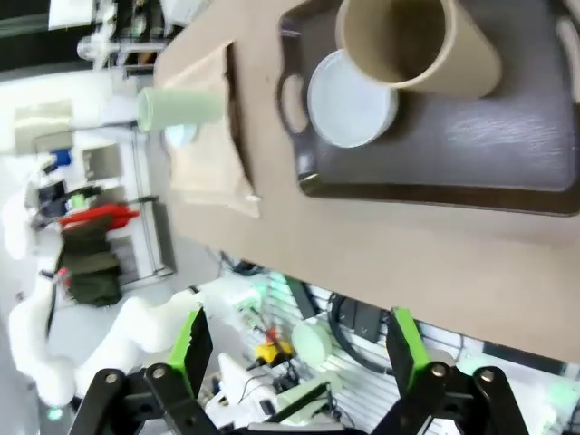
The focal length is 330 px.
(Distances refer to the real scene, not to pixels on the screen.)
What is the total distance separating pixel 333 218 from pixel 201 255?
2785 mm

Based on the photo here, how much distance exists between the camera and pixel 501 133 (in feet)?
0.89

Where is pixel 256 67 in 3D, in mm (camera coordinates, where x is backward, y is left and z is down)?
(-534, 66, -278)

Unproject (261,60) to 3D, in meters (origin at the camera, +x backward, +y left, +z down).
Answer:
(-0.519, 0.057, -0.285)

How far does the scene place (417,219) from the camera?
0.38 meters

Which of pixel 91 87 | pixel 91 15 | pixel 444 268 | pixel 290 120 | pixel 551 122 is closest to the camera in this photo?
pixel 551 122

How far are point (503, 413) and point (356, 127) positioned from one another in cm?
34.9

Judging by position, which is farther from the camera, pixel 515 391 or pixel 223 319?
pixel 223 319

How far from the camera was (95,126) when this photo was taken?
324.9 centimetres

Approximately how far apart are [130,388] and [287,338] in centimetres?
87.9

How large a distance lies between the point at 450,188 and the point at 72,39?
4351 mm

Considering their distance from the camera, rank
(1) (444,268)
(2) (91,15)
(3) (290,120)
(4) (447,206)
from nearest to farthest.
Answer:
1. (4) (447,206)
2. (1) (444,268)
3. (3) (290,120)
4. (2) (91,15)

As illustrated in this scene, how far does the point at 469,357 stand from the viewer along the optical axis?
0.49m

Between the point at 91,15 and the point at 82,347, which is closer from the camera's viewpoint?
the point at 91,15

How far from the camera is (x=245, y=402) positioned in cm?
103.7

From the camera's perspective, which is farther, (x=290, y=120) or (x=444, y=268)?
(x=290, y=120)

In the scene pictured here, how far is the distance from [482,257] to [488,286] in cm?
3.5

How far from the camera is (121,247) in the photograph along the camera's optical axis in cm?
365.2

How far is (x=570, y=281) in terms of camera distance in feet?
0.80

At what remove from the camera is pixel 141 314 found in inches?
30.58

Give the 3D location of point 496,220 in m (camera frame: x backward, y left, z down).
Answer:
(-0.300, -0.211, -0.004)

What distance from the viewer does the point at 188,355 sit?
0.352 ft

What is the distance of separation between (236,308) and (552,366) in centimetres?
80.6
